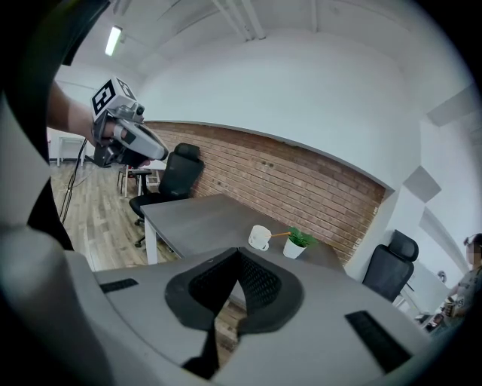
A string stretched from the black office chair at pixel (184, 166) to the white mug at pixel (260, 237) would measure 120.6 cm.
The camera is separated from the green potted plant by 51.3 cm.
